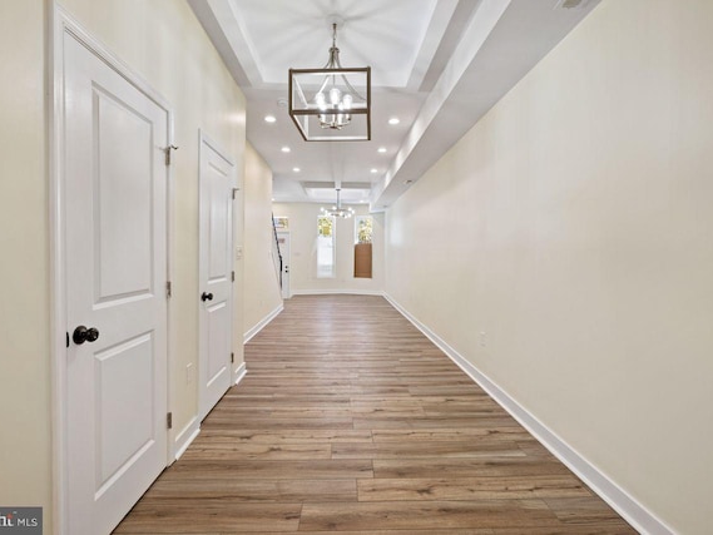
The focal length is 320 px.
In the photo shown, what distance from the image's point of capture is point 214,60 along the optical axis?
8.47 feet

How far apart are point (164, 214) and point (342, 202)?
8.46m

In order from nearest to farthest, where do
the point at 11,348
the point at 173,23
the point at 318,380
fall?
the point at 11,348 < the point at 173,23 < the point at 318,380

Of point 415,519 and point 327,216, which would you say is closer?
point 415,519

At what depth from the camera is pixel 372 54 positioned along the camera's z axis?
3.00 meters

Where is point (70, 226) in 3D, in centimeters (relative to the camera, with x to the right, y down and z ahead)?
(-107, -16, 121)

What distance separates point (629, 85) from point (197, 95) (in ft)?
8.50

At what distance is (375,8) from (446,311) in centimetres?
338

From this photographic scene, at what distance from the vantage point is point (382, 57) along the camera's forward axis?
3.03 metres

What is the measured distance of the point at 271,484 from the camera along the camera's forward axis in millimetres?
1781

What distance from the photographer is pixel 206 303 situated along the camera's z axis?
244cm

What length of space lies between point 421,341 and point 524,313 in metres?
2.47

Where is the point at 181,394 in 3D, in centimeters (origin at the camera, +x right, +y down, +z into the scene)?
(-112, 81, 207)

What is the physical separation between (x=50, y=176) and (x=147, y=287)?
2.35ft

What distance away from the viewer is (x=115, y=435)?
4.84 feet

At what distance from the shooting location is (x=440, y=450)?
2099 millimetres

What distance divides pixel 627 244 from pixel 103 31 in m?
2.61

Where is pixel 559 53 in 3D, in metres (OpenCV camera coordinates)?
(1.32, -1.39, 2.10)

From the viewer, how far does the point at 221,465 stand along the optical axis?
193 centimetres

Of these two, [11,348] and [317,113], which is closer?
[11,348]

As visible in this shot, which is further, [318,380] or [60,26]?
[318,380]

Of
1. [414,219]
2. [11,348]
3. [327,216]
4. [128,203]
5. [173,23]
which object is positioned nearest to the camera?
[11,348]

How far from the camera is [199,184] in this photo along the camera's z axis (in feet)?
7.58
